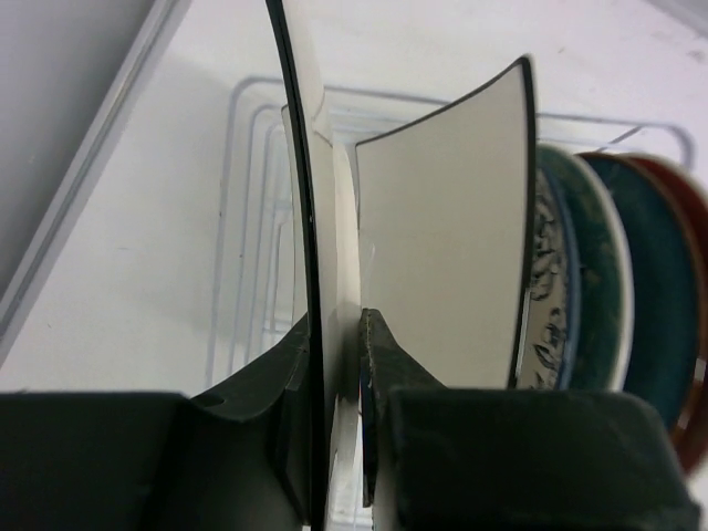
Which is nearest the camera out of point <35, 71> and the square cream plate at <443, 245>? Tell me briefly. The square cream plate at <443, 245> is in front.
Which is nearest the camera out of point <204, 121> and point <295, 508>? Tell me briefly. Point <295, 508> is in front.
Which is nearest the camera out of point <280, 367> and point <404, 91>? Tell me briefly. Point <280, 367> is in front.
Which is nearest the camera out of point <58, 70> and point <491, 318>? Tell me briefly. Point <491, 318> is in front.
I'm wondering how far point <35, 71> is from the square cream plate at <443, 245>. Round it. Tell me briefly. Estimated: 38 cm.
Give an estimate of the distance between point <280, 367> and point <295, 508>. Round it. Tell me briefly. It's about 3 cm.
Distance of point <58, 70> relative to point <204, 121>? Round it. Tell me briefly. Roughly 14 cm.
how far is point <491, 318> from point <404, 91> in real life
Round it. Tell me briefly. roughly 27 cm
